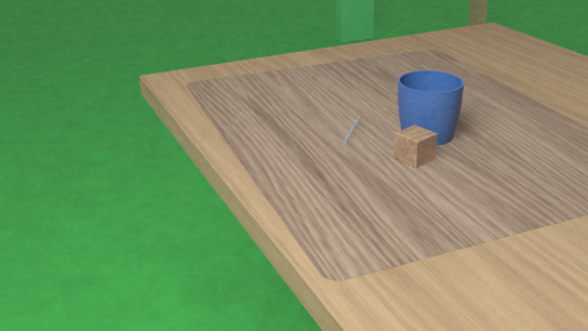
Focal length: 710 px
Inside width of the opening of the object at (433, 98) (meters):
0.070 m
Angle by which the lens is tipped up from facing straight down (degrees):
63 deg
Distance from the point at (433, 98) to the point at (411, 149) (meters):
0.066 m
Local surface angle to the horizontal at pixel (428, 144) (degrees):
89 deg
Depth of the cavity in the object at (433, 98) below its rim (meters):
0.062 m
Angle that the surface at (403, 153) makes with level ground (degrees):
90 deg
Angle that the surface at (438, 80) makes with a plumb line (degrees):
2 deg
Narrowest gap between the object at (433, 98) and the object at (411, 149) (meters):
0.012 m
